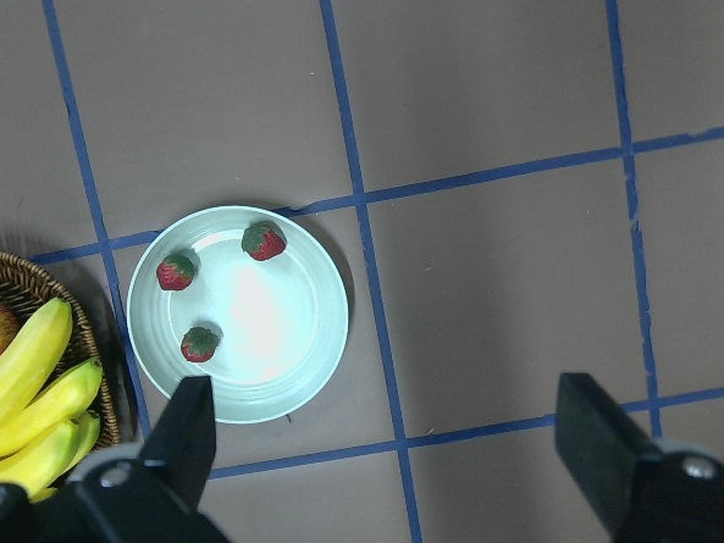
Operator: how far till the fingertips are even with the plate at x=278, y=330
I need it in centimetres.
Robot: Still 35.0 cm.
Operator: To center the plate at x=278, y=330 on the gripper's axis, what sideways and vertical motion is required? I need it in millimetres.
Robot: Shift 79 mm left and 112 mm down.
